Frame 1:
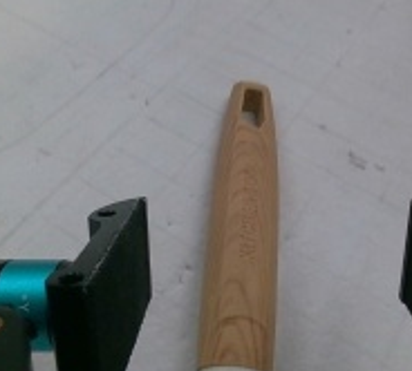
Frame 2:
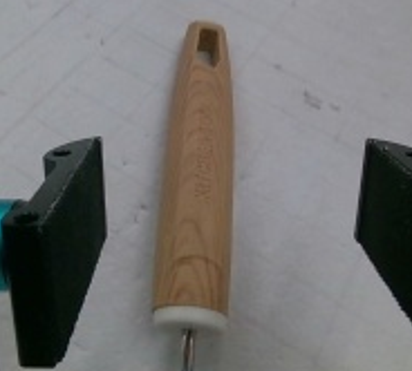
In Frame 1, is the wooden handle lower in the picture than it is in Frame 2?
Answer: Yes
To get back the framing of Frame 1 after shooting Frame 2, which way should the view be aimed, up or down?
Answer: Up
